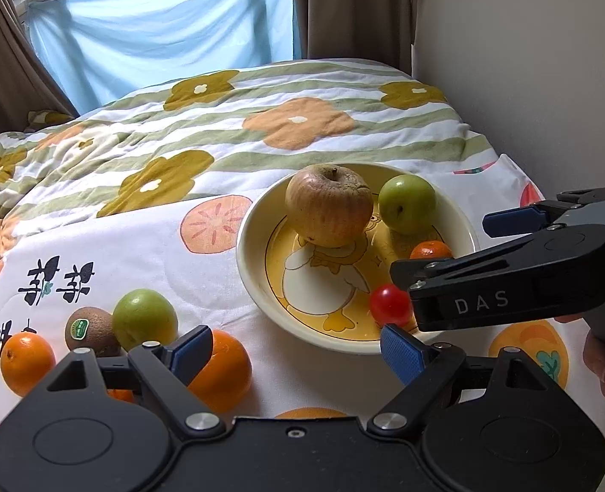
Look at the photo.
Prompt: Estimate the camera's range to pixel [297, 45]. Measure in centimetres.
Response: 128.8

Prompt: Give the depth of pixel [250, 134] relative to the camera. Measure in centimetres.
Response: 77.6

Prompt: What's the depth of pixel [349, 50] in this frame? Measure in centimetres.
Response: 124.0

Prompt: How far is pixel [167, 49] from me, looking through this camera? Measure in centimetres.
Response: 120.3

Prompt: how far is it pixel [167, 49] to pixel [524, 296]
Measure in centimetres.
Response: 163.4

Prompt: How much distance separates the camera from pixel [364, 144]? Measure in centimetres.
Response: 73.1

